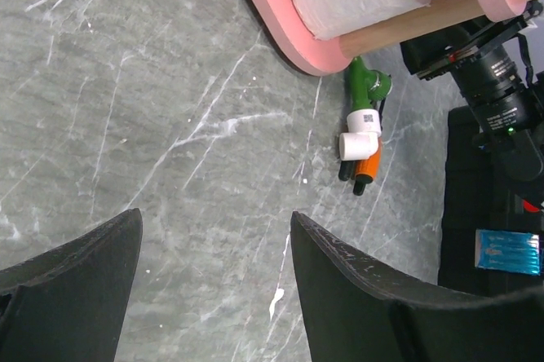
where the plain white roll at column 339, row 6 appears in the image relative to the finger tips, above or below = above
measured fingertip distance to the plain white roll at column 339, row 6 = 28 cm
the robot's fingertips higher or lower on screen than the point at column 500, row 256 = higher
